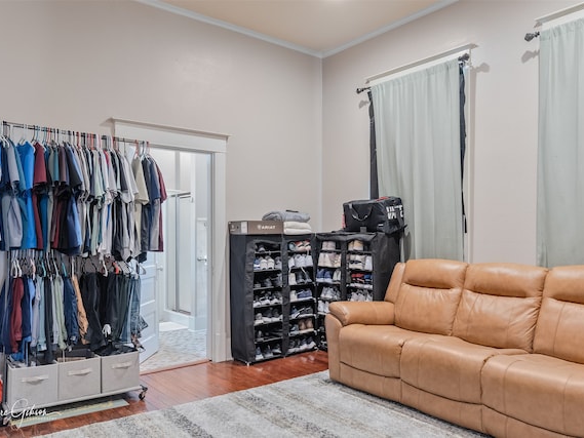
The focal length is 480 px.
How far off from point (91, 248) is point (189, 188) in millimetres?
2967

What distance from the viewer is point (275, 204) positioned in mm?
5217

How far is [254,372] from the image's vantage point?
170 inches

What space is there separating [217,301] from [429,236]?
2.13m

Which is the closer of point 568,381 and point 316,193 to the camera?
point 568,381

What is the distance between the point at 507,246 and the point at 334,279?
1.72 meters

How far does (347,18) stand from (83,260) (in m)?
3.32

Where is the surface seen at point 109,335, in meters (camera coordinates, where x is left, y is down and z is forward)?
(1.42, 0.91, 3.70)

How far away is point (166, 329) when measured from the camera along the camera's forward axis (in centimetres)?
617

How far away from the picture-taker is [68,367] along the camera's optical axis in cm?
338

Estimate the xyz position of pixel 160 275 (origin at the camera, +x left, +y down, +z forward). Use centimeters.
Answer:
(182, 78, 661)

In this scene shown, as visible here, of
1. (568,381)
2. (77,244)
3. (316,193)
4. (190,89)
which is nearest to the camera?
(568,381)

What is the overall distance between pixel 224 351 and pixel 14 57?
3.11 meters

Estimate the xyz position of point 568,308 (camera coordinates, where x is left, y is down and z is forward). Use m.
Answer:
(-1.80, 0.58, 3.15)

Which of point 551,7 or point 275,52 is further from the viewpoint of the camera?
point 275,52

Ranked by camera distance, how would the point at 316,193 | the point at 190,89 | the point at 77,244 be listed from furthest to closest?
the point at 316,193
the point at 190,89
the point at 77,244

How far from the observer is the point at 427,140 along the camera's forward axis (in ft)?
14.6

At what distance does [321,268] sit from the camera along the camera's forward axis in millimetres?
5098

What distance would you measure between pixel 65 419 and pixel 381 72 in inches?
164

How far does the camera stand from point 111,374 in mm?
3557

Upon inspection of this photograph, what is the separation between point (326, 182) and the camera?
5.59m

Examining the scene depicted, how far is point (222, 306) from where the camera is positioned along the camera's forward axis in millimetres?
4746

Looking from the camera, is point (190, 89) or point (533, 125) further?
point (190, 89)
